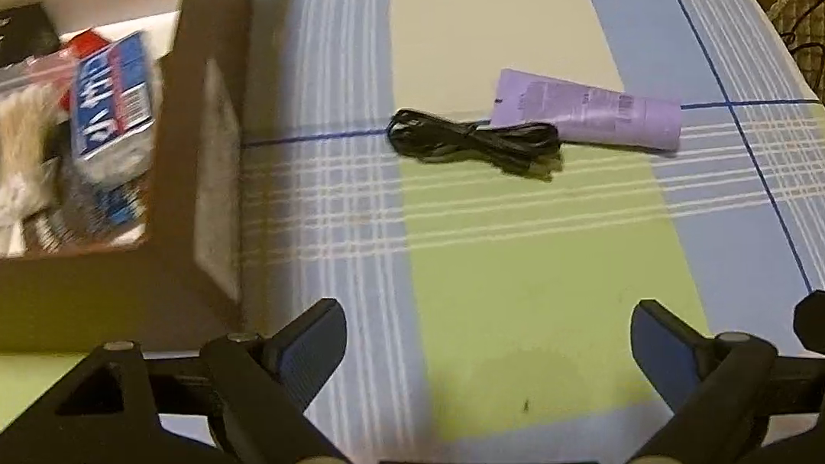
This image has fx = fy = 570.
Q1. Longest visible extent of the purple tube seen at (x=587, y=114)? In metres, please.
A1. 0.110 m.

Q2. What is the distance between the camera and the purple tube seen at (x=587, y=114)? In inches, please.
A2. 12.6 in.

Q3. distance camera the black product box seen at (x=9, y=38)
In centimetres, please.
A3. 27.1 cm.

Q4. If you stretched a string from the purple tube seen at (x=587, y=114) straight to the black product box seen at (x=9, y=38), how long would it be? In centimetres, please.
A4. 38.3 cm.

